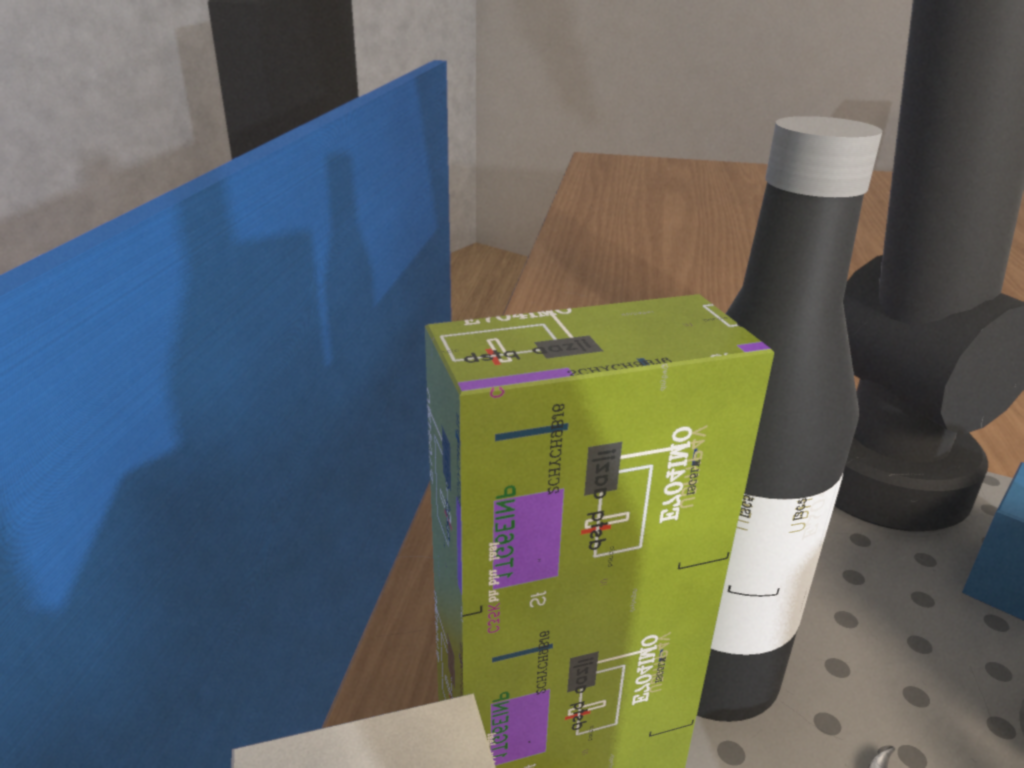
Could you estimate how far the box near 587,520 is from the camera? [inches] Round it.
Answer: 9
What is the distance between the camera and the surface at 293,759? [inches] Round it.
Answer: 8
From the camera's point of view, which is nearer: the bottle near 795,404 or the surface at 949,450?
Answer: bottle near 795,404
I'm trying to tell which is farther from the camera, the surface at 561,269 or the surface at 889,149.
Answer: surface at 889,149
